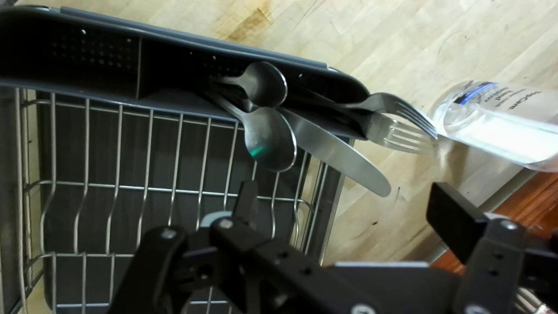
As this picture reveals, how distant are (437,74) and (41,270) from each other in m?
0.57

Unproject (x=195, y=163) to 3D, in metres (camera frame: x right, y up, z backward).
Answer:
(-0.101, -0.006, -0.372)

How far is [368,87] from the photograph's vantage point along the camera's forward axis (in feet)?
1.46

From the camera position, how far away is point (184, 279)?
0.11 metres

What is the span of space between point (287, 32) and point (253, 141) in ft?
0.71

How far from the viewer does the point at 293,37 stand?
39.9cm

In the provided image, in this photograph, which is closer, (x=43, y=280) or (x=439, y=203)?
(x=439, y=203)

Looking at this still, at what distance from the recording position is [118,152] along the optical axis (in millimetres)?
348

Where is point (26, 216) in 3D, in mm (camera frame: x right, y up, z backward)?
(-264, -61, -332)

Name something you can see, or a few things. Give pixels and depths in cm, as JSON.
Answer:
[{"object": "knife", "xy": [340, 152], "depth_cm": 23.0}, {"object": "dark cutlery holder", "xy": [187, 41], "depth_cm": 23.0}, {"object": "smaller spoon", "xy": [265, 84], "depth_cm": 23.7}, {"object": "large spoon", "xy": [270, 139], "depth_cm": 22.2}]

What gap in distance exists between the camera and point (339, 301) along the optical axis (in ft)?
0.23

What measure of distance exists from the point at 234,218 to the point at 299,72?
0.574 ft

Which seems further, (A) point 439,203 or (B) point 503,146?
(B) point 503,146

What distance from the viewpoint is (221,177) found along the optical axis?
385 millimetres

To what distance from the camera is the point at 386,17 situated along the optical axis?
1.369 feet

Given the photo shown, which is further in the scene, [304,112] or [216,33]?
[216,33]

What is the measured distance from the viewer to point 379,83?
0.45 meters

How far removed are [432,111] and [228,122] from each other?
305 millimetres
